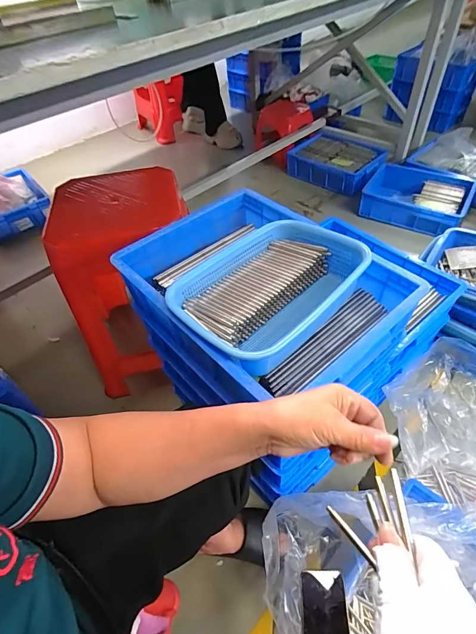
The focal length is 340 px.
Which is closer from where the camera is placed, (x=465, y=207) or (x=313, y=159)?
(x=465, y=207)

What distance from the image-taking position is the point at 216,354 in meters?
0.418

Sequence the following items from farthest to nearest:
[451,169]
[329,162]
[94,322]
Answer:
[329,162]
[451,169]
[94,322]

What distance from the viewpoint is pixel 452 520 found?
437 millimetres

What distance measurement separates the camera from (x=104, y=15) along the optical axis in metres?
0.638

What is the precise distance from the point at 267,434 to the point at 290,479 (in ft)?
1.155

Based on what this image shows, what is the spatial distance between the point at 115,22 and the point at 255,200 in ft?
1.186

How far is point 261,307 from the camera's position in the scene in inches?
20.20

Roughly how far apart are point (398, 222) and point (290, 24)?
864 mm

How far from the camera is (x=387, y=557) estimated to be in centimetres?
22.5

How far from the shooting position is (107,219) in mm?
747

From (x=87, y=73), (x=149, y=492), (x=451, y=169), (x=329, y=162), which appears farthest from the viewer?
(x=329, y=162)

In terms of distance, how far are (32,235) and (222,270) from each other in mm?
1343

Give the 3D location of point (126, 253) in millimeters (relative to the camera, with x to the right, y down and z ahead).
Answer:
(-178, -96, 571)

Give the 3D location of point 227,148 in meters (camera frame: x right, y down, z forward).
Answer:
(-0.049, -0.940, 2.069)

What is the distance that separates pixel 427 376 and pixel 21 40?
1022 mm

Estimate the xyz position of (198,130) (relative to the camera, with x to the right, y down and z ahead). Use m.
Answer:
(-0.187, -0.914, 1.829)

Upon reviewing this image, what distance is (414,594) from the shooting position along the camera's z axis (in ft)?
0.663

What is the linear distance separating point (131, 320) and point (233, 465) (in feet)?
3.247

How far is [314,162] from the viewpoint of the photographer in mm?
1714

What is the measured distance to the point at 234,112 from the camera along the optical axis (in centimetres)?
236.5

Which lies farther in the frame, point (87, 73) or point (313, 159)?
point (313, 159)
